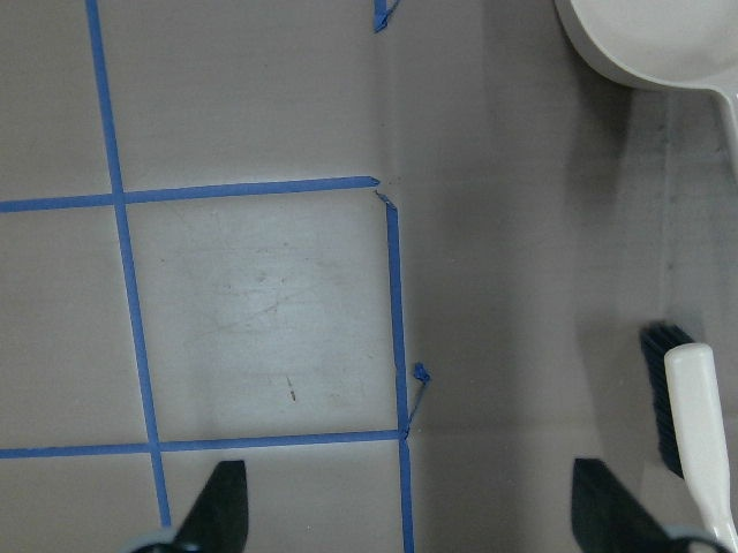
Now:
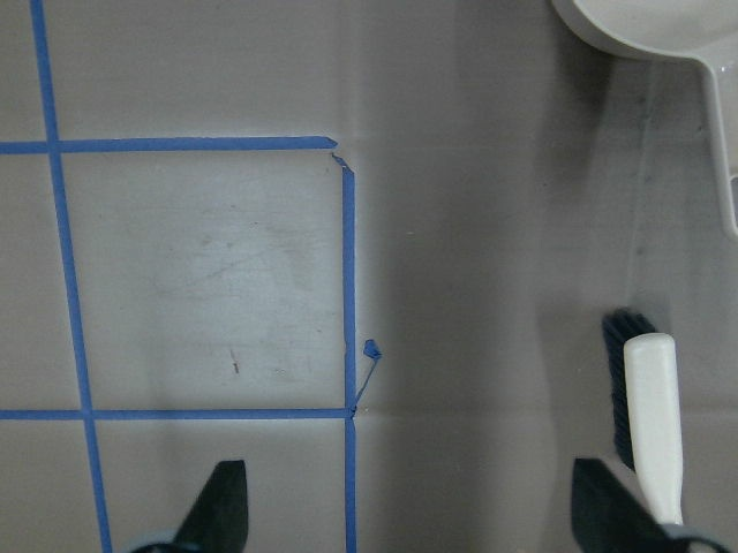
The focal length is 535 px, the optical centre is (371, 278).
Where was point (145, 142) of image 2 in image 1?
[204, 190]
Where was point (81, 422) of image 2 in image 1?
[148, 454]
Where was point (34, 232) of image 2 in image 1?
[102, 278]
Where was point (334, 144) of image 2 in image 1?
[377, 183]
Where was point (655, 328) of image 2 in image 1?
[692, 339]
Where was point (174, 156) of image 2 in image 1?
[230, 201]
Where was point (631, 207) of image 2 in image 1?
[659, 225]
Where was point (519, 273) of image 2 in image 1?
[557, 293]
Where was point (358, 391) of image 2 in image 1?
[409, 412]
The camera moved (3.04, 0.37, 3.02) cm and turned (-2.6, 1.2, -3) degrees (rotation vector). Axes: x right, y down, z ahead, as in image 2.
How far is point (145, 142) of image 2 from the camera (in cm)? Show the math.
In image 1: (204, 190)
Lens distortion: small
Corrected for the turn = (204, 190) rotated by (2.6, -1.2, 3) degrees = (196, 155)
Parallax in x = 196 - 145 = 51 px
Pixels from centre = 196 - 371 = -175 px
Depth = (focal length × move right - pixels from centre × move ahead) / parallax = (535 × 3.04 - (-175) × 3.02) / 51 = (1626.4 - (-528.5)) / 51 = 2154.9 / 51 = 42.3 cm
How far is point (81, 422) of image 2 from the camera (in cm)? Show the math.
In image 1: (148, 454)
Lens distortion: small
Corrected for the turn = (148, 454) rotated by (2.6, -1.2, 3) degrees = (130, 417)
Parallax in x = 130 - 81 = 49 px
Pixels from centre = 130 - 371 = -241 px
Depth = (focal length × move right - pixels from centre × move ahead) / parallax = (535 × 3.04 - (-241) × 3.02) / 49 = (1626.4 - (-727.82)) / 49 = 2354.22 / 49 = 48.0 cm
